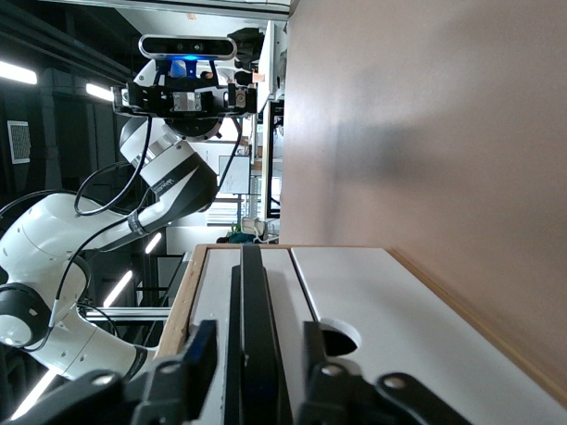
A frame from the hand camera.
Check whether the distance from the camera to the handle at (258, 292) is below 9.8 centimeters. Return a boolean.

False

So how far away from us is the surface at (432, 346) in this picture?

20.2 centimeters.

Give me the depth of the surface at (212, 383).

16.1 centimeters.

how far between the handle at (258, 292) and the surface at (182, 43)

32.9 centimeters.

